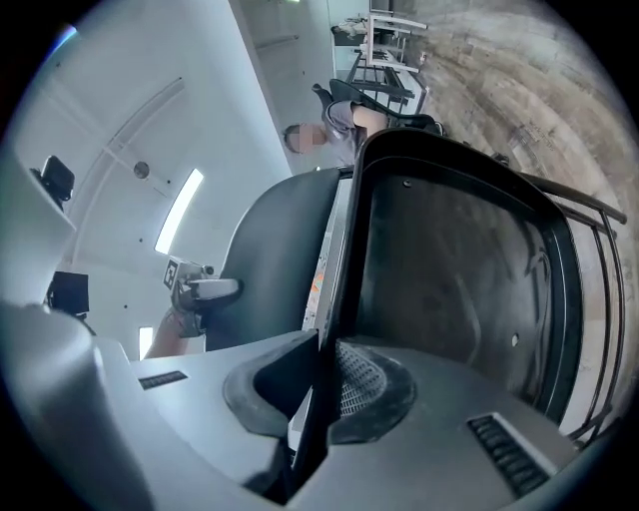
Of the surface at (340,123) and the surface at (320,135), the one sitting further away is the surface at (320,135).
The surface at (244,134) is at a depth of 225.2 centimetres.
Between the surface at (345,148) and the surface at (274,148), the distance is 256.7 centimetres.
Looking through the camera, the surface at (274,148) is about 251.8 centimetres away.
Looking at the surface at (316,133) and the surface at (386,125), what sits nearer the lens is the surface at (386,125).
